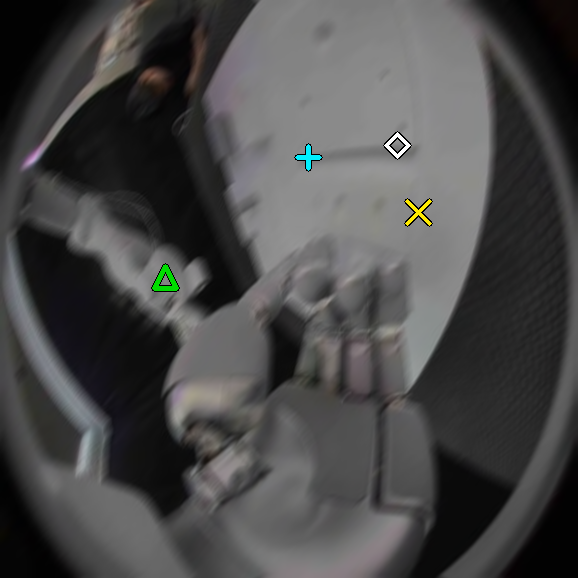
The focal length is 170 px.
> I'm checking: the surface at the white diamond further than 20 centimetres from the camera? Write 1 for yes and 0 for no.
0
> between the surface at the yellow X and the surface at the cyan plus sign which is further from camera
surface at the cyan plus sign
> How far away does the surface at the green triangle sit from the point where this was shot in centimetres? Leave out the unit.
26.1
